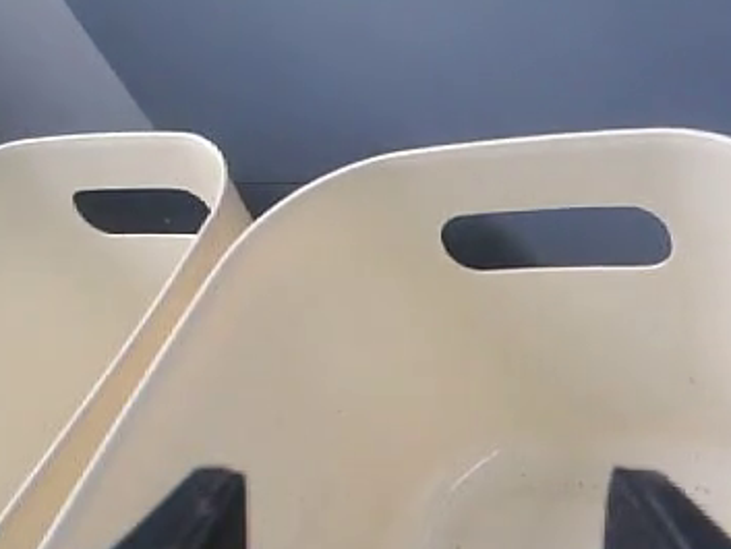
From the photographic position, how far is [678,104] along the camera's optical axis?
27.38 inches

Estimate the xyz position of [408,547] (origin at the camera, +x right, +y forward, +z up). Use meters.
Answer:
(0.017, 0.385, -0.103)

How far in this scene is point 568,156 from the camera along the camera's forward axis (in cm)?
30.0

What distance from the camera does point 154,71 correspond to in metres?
0.999

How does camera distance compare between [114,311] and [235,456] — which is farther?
[114,311]

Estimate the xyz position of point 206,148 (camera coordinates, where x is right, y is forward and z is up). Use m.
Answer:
(-0.058, 0.378, 0.046)

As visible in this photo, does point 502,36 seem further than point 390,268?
Yes

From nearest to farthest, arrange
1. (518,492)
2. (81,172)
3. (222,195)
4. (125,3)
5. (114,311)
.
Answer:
1. (222,195)
2. (518,492)
3. (81,172)
4. (114,311)
5. (125,3)

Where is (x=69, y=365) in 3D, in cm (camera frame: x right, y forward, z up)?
(-14.0, 49.9, -4.3)

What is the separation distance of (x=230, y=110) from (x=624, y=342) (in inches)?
27.48

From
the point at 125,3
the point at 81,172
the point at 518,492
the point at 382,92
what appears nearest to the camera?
the point at 518,492

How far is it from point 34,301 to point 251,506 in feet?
0.673

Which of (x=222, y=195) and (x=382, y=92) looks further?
(x=382, y=92)

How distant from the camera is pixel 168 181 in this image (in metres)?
0.411

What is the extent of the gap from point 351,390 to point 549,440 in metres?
0.085

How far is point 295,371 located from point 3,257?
0.193 metres

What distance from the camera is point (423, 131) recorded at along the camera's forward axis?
858 millimetres

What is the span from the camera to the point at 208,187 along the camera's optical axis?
380 mm

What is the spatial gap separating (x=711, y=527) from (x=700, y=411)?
268 mm

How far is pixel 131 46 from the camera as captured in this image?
98.6cm

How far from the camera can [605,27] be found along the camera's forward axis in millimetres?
679

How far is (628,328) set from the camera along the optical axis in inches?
13.29
